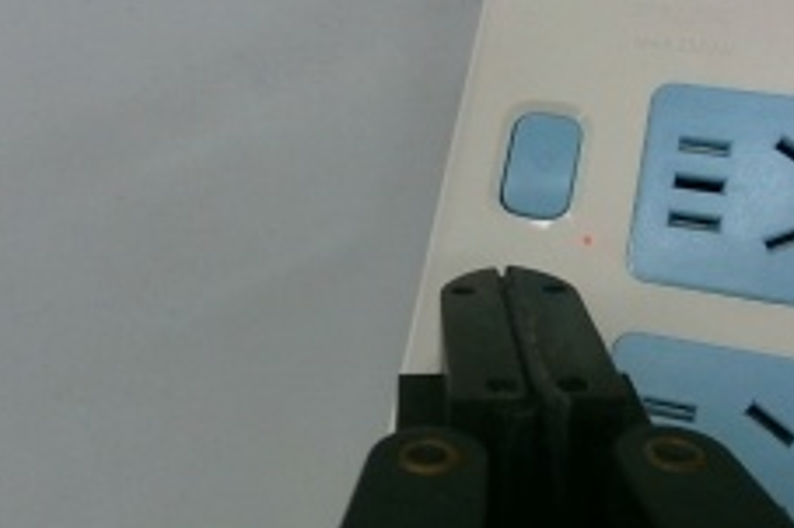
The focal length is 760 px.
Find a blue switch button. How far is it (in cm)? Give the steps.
Pixel: (547, 131)
Opposite edges: (532, 218), (549, 114)
Size in pixels = sqrt((549 - 532)^2 + (218 - 114)^2) = 105 px
True size: about 1.8 cm
Distance from the camera = focal length * true size / size in pixels = 760 * 1.8 / 105 = 13.0 cm
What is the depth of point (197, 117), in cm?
17.2
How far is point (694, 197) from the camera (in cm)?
11.8
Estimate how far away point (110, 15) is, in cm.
18.5
